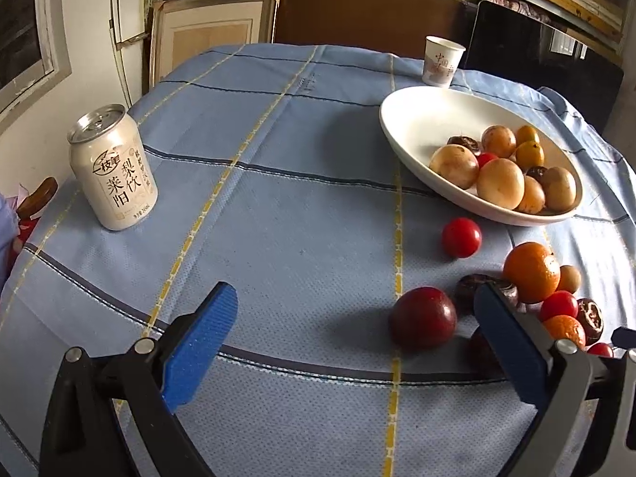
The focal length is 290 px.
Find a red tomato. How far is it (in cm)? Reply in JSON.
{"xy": [460, 237], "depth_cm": 20.5}
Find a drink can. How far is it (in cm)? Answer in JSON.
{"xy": [107, 157], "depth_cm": 14.8}
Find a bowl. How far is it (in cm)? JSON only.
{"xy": [419, 117], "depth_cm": 35.4}
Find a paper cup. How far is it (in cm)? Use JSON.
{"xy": [442, 52], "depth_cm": 43.8}
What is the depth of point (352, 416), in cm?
13.0
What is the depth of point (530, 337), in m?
0.071
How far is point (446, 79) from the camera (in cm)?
47.6
